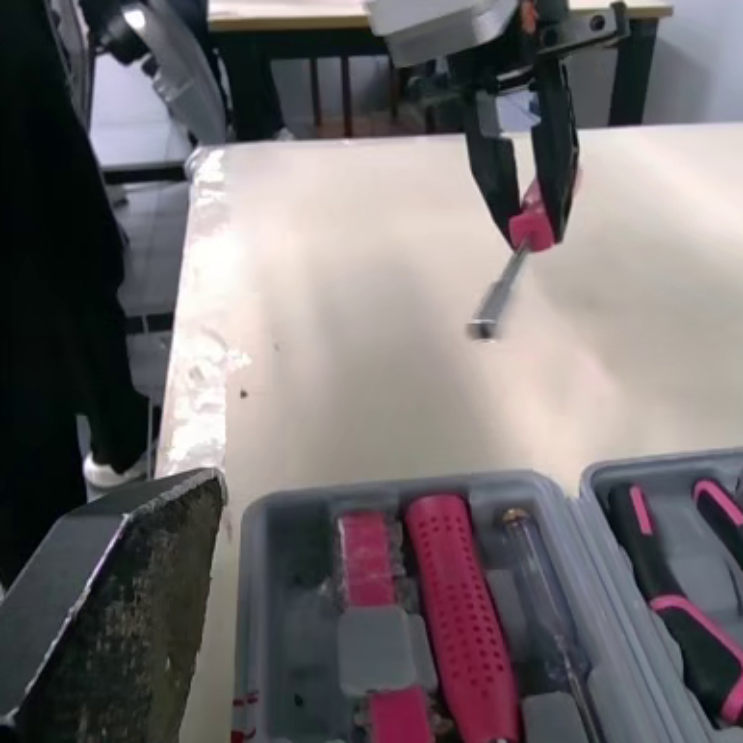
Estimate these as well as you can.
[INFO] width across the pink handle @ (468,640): 0.022 m.
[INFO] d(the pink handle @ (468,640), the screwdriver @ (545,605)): 0.033 m.
